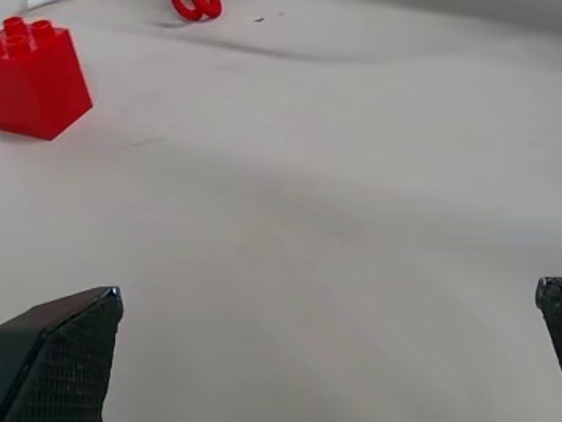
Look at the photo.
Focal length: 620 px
Can you estimate how far the spot at (265,5) is from the red cube near (30,75)? Answer in a sentence. I get 15.6 cm.
the depth at the spot at (38,5)? Tell me briefly. 37.5 cm or so.
How much larger is the depth of the red cube near (30,75) than that of the spot at (318,257)? Tell me briefly. Around 5.4 cm, I think.
Any idea how far the spot at (318,257) is from the spot at (375,25)? Tell me briefly. ~17.8 cm
If I'm looking through this camera, how far away is the spot at (274,187)? Answer in a sentence. It's about 22.8 cm away.
what's the real distance the spot at (274,13) to the spot at (38,5)
Tell me briefly. ~14.3 cm
Can you tell if the spot at (265,5) is more than 27 cm away from the camera? Return a boolean. true
In terms of depth, which comes first from the camera: the spot at (544,69) or the spot at (274,13)? Tell me briefly. Closer: the spot at (544,69)
